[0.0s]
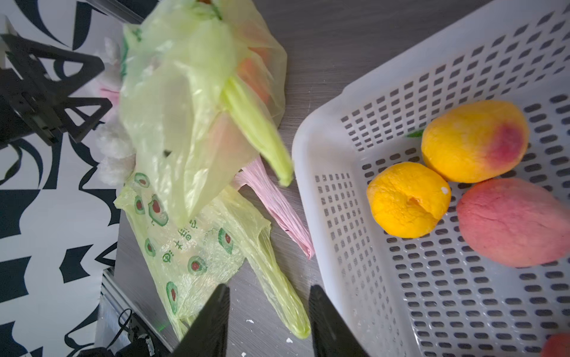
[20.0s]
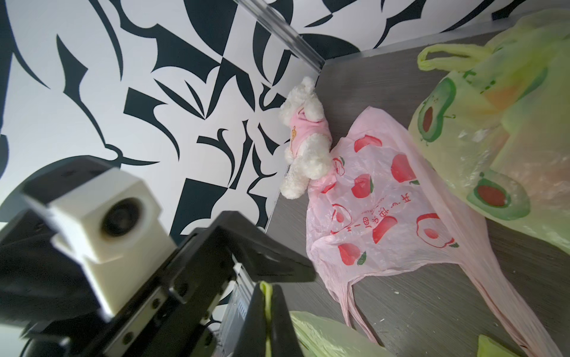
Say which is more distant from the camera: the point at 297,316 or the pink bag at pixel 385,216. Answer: The pink bag at pixel 385,216.
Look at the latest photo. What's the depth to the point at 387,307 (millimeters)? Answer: 369 millimeters.
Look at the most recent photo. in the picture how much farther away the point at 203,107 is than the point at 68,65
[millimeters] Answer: 154 millimeters.
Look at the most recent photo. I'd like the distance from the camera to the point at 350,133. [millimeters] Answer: 430 millimeters.
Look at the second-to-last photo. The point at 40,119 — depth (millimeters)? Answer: 223 millimeters.
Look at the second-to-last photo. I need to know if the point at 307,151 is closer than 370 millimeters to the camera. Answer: Yes.
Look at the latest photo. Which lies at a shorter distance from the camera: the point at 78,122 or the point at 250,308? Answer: The point at 250,308.
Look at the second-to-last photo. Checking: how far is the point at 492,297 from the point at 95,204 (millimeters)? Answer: 862 millimeters.
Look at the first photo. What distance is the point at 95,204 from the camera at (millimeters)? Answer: 608 millimeters.
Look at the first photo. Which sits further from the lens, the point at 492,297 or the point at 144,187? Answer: The point at 144,187.
